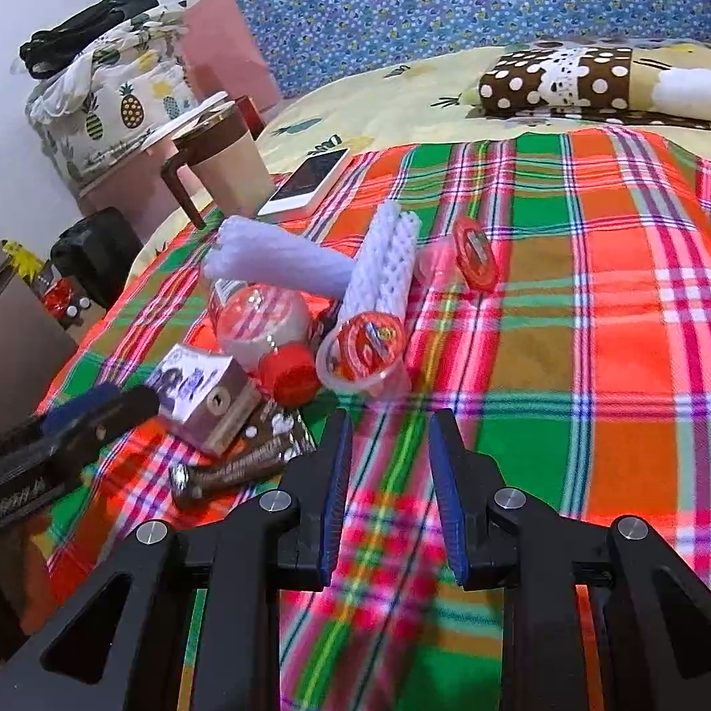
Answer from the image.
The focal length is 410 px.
If you measured straight from the box located at x=208, y=397 to the red round lid located at x=286, y=371 with a ruler, what would you get? -> approx. 4.9 centimeters
Set the gripper width for the red round lid located at x=286, y=371: how wide is it? -> approx. 2.9 centimeters
Estimate the distance between the camera and the red round lid located at x=286, y=371. -> approx. 19.8 centimeters
distance camera the box located at x=208, y=397 -> approx. 20.4 centimeters
